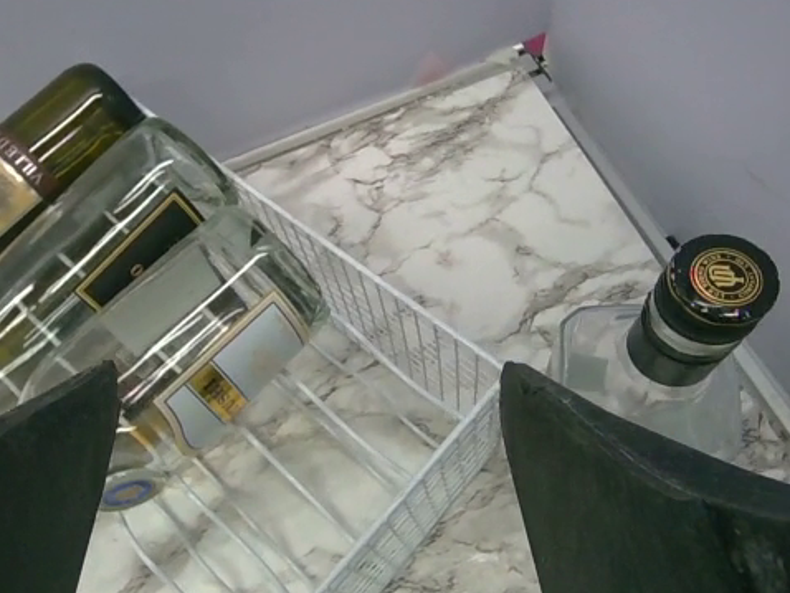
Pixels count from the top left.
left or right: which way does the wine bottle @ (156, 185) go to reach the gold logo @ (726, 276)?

right

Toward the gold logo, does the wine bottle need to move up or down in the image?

down

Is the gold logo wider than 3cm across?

Nope

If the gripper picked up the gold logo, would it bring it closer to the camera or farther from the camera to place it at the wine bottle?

farther

